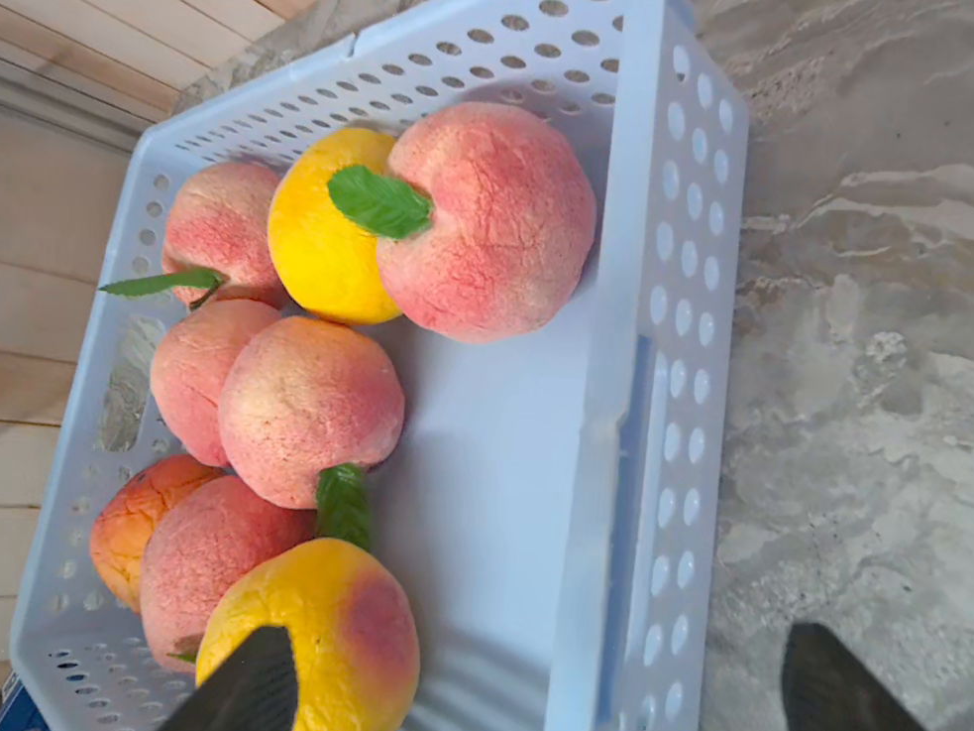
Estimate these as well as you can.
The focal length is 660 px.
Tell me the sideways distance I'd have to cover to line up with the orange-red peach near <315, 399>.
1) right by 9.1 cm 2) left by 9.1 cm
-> 2
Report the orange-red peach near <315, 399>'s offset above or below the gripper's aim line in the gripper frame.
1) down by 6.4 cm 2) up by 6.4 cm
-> 1
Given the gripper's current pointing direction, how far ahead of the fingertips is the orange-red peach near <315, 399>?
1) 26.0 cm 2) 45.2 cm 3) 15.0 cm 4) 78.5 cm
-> 3
